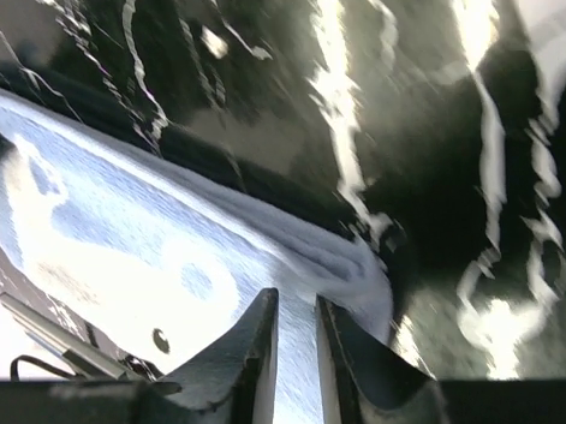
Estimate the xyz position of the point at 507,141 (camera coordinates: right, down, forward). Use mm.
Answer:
(43, -13, 88)

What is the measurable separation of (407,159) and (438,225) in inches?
0.70

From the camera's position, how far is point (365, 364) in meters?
0.084

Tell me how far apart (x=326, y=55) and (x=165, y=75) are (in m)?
0.060

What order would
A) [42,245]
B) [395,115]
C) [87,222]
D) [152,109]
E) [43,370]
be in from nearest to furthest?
[395,115]
[152,109]
[87,222]
[42,245]
[43,370]

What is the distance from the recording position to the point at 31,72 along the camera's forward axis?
0.199 m

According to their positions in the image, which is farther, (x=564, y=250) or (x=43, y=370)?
(x=43, y=370)

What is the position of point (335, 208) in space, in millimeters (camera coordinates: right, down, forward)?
(15, -1, 128)

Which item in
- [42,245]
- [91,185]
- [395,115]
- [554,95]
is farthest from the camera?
[42,245]

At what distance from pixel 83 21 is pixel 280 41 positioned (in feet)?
0.265

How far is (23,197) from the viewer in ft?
0.819

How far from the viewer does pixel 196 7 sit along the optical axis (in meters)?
0.120

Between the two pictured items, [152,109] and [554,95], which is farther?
[152,109]

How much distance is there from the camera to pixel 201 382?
0.249ft

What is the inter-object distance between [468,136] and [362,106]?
24 millimetres

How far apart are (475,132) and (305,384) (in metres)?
0.120

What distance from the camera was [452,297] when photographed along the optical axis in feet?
0.390

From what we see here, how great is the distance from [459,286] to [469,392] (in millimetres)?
89

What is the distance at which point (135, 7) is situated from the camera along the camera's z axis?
0.135 metres

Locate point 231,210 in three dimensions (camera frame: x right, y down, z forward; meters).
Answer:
(-0.016, 0.000, 0.149)

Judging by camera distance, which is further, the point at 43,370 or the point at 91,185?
the point at 43,370

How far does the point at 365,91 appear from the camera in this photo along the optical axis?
0.102 m

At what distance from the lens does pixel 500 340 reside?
11.6 cm
